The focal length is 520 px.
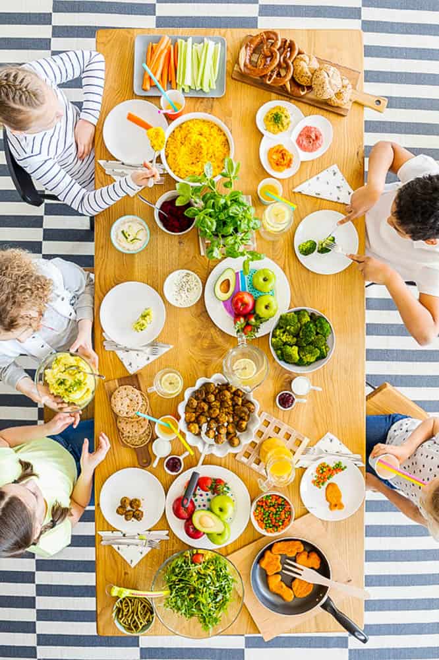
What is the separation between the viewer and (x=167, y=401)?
209cm

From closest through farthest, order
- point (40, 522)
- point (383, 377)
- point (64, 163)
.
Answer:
point (40, 522) → point (64, 163) → point (383, 377)

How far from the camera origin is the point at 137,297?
2.09 m

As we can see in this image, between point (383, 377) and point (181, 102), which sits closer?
point (181, 102)

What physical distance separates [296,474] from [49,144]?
1699mm

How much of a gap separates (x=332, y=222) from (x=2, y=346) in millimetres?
1425

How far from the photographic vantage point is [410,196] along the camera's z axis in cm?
195

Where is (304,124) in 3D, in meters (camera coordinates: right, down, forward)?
(0.35, -0.84, 2.12)

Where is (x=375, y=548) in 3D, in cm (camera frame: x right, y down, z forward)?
(91, 128, 304)

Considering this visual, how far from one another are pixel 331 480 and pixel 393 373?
1219 millimetres

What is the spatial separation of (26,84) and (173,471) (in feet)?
5.12

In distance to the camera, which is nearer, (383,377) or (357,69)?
(357,69)

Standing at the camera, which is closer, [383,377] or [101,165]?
[101,165]

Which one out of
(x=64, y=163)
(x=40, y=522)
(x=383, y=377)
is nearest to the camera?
(x=40, y=522)

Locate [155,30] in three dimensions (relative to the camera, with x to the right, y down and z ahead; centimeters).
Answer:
(-26, -123, 214)

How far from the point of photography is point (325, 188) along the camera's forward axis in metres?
2.13

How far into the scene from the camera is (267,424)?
6.88 feet

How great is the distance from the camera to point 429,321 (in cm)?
216

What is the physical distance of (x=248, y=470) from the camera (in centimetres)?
207

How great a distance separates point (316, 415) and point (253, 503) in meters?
0.43

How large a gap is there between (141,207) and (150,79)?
0.51m

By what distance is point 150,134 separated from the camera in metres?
1.97

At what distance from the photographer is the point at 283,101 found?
2.13 meters
